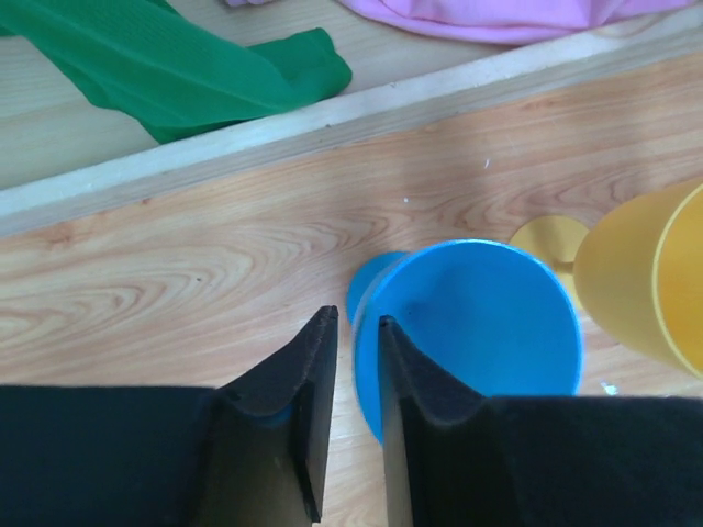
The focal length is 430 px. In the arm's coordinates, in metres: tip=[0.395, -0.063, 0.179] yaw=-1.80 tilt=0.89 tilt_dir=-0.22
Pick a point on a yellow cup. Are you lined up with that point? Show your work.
Yellow cup: pixel (638, 264)
Spot straight below the gripper: (356, 320)
Gap right in the picture ≈ 0.104 m
Gap up in the picture ≈ 0.022 m
Picture right, in the arm's axes = (cos(yaw), sin(yaw)) = (cos(-1.80), sin(-1.80)) = (-0.227, -0.974)
Picture up, in the arm's axes = (-sin(yaw), cos(yaw)) = (0.974, -0.227)
Move = gap right × picture right + gap up × picture up = 0.104 × (-0.227, -0.974) + 0.022 × (0.974, -0.227) = (-0.002, -0.106) m
New position = tip + move = (0.395, -0.063) + (-0.002, -0.106) = (0.393, -0.169) m
Distance to move = √((-0.002)² + (-0.106)²) = 0.106 m
Lined up (within 0.02 m)? 0.106 ≥ 0.02, so no
